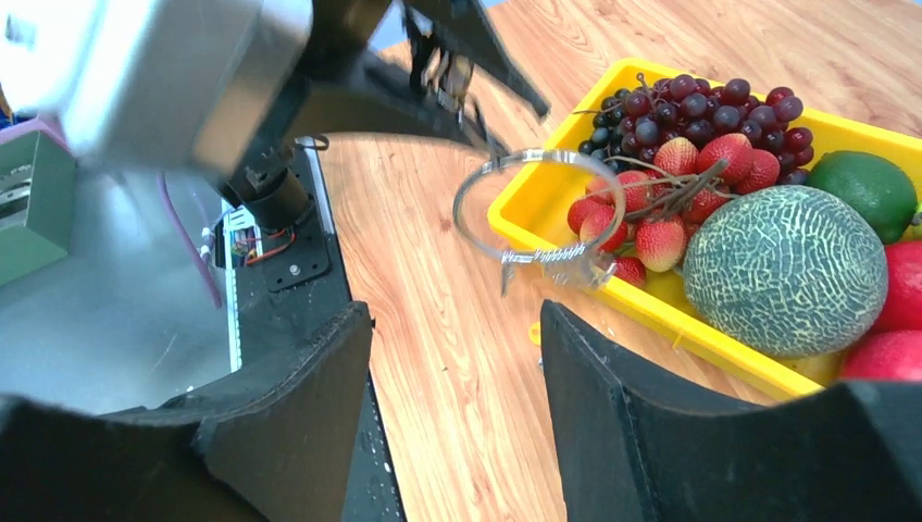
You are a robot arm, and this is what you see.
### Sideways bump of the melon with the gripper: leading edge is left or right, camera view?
Right.

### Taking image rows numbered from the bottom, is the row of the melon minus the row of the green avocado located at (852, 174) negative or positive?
Negative.

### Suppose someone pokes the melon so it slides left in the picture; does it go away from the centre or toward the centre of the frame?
Toward the centre.

